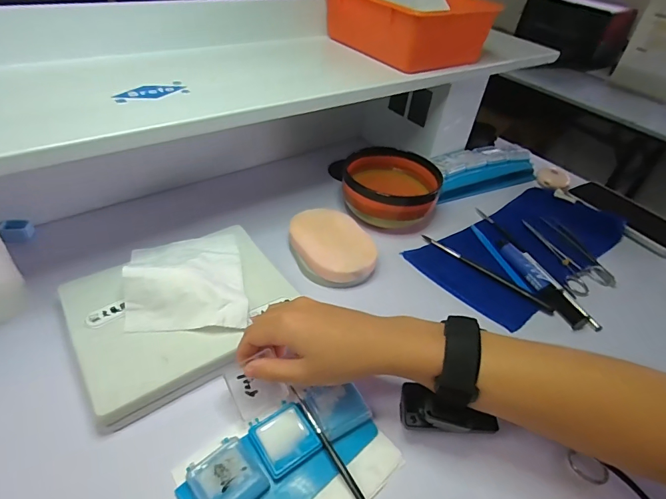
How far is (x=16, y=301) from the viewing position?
1.243 ft

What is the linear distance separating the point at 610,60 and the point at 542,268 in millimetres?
1526

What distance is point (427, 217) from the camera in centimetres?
51.3

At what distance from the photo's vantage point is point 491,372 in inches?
11.13

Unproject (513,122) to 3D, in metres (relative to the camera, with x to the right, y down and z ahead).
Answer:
(0.700, -0.491, 1.562)

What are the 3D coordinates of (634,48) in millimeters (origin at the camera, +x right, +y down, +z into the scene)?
(1002, -668, 1341)

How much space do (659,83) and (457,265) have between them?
1307 millimetres

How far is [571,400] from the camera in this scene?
0.264 m

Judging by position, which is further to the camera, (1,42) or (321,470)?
(1,42)

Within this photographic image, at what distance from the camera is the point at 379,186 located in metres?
0.513

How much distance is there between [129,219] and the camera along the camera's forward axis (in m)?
0.600

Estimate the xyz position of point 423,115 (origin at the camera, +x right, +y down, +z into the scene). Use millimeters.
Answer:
(132, -194, 584)

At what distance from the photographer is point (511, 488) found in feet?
0.992

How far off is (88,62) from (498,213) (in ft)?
2.315

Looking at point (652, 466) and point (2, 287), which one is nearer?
point (652, 466)

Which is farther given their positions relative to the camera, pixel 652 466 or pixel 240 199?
pixel 240 199

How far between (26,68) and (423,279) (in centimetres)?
70.1

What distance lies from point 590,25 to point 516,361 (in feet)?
5.626

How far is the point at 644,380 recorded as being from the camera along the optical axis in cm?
25.0

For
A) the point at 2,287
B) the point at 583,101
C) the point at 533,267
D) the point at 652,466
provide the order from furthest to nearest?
the point at 583,101
the point at 533,267
the point at 2,287
the point at 652,466

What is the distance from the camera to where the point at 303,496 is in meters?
0.278

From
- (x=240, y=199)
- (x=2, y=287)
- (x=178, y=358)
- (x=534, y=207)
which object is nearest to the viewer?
(x=178, y=358)

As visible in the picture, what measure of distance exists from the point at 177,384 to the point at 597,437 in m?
0.294
